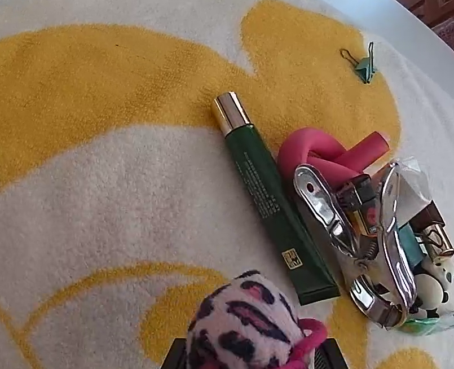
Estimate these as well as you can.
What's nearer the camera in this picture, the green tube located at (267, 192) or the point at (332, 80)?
The green tube located at (267, 192)
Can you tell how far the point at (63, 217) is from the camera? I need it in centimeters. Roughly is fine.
15 centimeters
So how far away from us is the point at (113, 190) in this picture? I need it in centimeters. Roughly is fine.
17 centimeters
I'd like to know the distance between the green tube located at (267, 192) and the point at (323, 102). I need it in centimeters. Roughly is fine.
10 centimeters
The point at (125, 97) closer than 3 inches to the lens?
No
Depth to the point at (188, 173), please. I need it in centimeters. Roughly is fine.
18 centimeters
